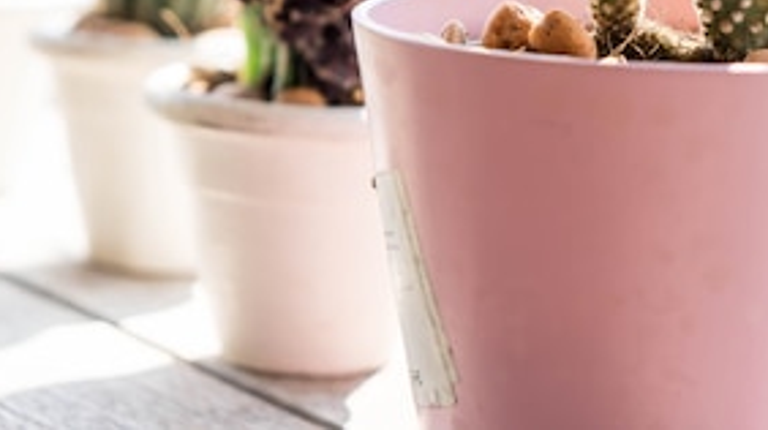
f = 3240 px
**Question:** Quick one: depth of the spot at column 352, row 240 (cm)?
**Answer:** 68.4 centimetres

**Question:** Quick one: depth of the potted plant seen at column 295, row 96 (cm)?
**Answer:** 69.0 centimetres

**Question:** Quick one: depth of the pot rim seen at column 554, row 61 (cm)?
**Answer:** 55.8 centimetres

